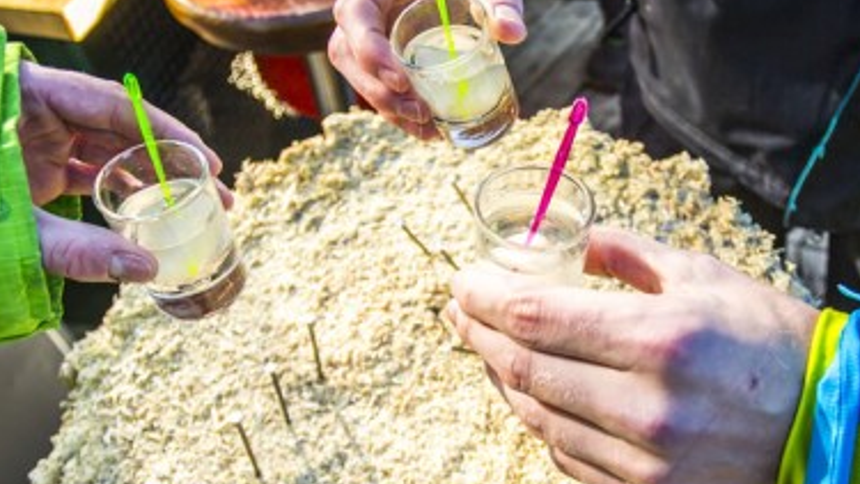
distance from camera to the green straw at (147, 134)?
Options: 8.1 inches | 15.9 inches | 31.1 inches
15.9 inches

